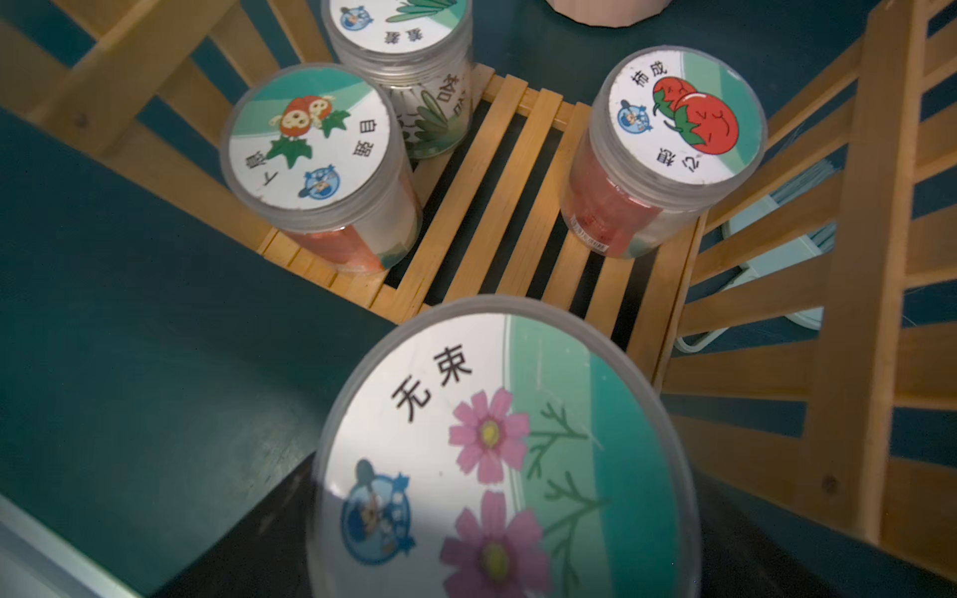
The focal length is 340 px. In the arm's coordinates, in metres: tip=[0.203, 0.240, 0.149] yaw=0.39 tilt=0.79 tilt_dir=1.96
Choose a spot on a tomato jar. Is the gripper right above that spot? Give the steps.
Tomato jar: pixel (673, 144)
Where the gripper would land: (480, 472)
Offset right in the picture ≈ 0.093 m
Offset up in the picture ≈ 0.129 m
Picture right, in the arm's axes = (cos(yaw), sin(yaw)) = (cos(0.39), sin(0.39)) = (0.925, 0.380)
Picture up, in the arm's axes = (-sin(yaw), cos(yaw)) = (-0.380, 0.925)
Move = offset right * picture right + offset up * picture up = 0.093 * (0.925, 0.380) + 0.129 * (-0.380, 0.925) = (0.037, 0.155) m
New position = tip + move = (0.203, 0.240) + (0.037, 0.155) = (0.240, 0.395) m
Distance to move = sqrt(0.037^2 + 0.155^2) = 0.159 m
Lined up (within 0.02 m)? 0.159 >= 0.02, so no
